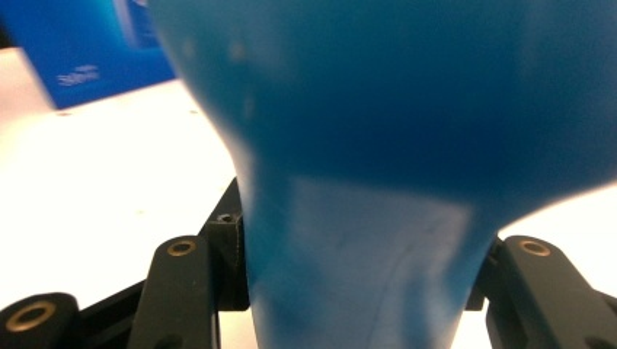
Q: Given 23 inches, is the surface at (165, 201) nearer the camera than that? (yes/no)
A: yes
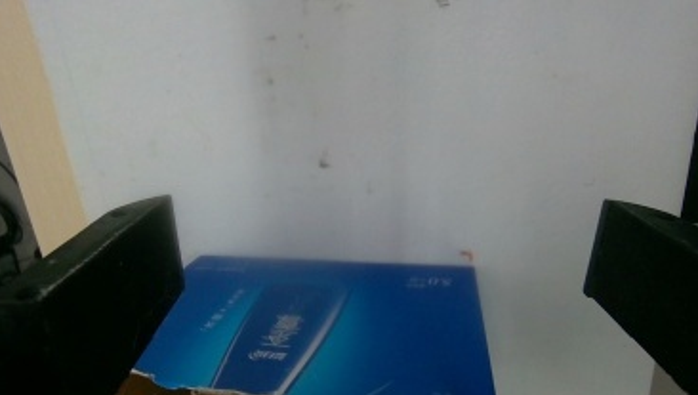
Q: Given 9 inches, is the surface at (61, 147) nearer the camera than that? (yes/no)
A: no
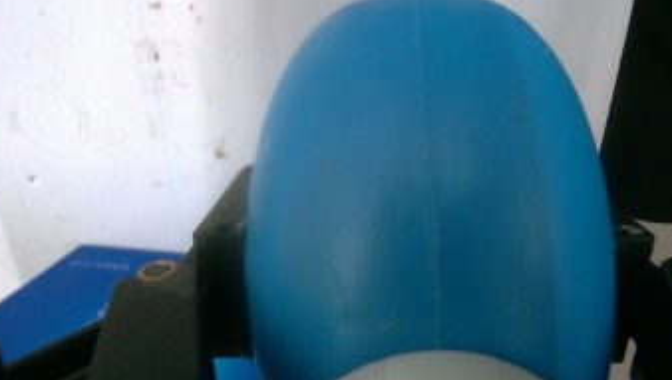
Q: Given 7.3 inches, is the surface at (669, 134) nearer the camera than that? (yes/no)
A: no
